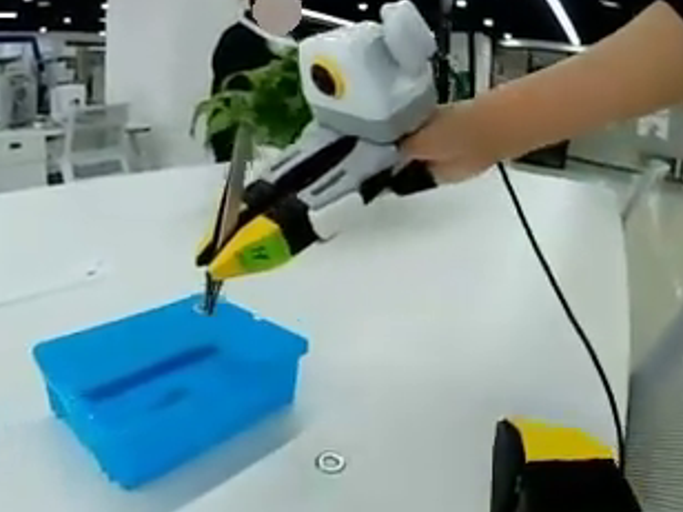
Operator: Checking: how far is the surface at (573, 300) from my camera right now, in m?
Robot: 0.58 m.
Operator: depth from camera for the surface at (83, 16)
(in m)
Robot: 4.70 m.
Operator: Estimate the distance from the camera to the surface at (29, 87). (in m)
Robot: 2.70 m.
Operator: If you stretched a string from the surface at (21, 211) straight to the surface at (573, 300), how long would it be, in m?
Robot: 0.95 m.
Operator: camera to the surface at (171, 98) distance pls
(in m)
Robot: 2.97 m.
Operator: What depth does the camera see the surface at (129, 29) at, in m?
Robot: 3.07 m.
